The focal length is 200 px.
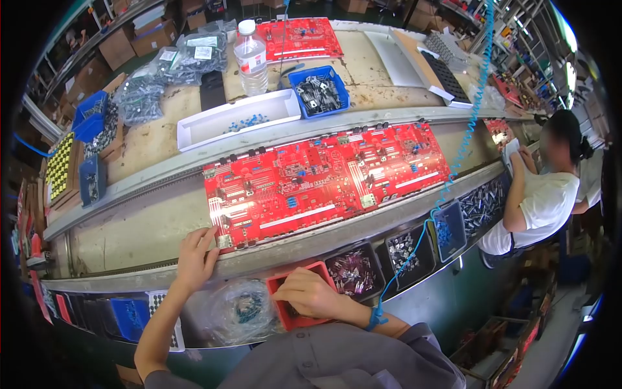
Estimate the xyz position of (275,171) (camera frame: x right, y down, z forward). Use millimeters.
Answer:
(-77, -47, 417)

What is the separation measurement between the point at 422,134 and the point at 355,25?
0.500 m

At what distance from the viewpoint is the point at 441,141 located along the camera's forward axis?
0.605 m

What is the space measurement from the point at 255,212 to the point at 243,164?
0.109 m

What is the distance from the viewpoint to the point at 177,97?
16.68 inches

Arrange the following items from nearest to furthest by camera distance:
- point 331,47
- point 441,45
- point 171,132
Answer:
point 171,132
point 331,47
point 441,45

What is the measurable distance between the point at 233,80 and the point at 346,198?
43.5 centimetres

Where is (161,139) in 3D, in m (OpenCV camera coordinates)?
(-0.401, -0.144, 0.402)

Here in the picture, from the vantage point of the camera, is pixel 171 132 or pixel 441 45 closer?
pixel 171 132

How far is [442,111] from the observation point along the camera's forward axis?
521 mm

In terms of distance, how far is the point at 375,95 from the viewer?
51.6 centimetres

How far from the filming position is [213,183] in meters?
0.392

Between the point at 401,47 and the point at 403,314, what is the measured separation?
139.4cm

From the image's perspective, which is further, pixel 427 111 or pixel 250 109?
pixel 427 111

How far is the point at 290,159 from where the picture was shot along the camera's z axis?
16.85 inches

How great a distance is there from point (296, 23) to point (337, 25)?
163mm

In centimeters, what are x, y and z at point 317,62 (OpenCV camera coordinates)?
(1.7, -40.1, 51.2)

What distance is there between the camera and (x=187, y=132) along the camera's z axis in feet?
1.354

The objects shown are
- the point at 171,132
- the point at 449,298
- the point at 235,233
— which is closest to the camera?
the point at 235,233

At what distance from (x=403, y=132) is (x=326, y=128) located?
0.218m

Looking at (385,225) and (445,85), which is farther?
(445,85)

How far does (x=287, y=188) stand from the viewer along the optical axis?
0.410 metres

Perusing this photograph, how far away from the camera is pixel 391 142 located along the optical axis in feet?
1.544
